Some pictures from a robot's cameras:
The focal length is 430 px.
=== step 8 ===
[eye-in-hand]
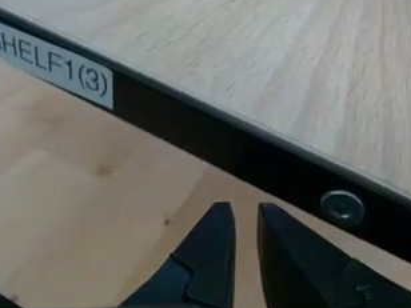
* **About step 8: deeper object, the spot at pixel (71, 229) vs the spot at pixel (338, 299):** The spot at pixel (71, 229).
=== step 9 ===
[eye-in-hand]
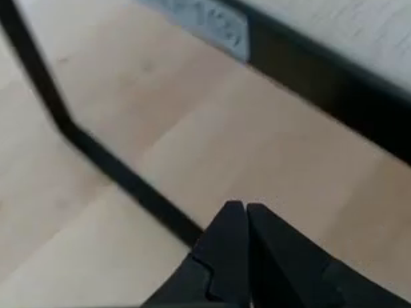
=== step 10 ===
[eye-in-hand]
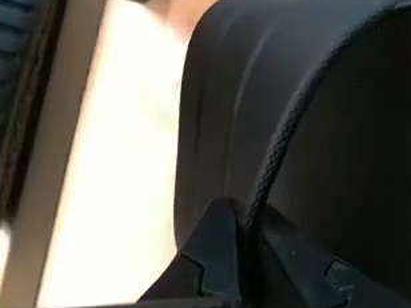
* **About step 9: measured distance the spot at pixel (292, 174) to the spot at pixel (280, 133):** 2.4 cm.
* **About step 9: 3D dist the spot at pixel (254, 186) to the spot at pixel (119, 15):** 15.0 cm.
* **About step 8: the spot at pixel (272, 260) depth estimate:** 9.0 cm.
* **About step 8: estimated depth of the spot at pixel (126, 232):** 23.2 cm.
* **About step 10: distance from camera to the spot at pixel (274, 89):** 10.5 cm.
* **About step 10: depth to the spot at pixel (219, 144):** 12.6 cm.
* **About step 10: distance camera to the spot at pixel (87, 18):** 14.8 cm.
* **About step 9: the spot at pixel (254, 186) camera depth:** 21.2 cm.
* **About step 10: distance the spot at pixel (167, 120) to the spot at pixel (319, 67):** 26.4 cm.
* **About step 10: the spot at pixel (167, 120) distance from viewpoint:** 34.9 cm.
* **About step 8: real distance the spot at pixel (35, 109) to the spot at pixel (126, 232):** 11.5 cm.
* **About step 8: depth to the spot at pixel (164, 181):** 26.5 cm.
